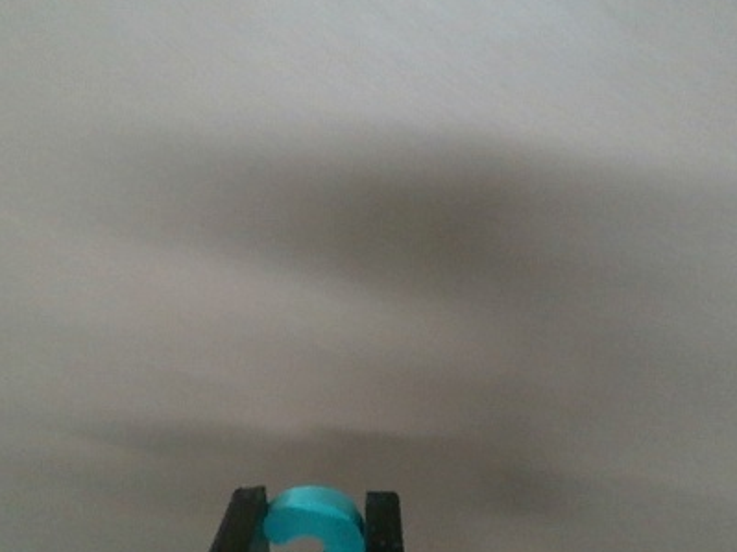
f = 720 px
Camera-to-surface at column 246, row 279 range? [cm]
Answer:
20 cm
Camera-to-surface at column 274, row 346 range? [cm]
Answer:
21 cm
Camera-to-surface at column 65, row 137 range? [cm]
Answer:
19 cm
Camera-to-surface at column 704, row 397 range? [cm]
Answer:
20 cm
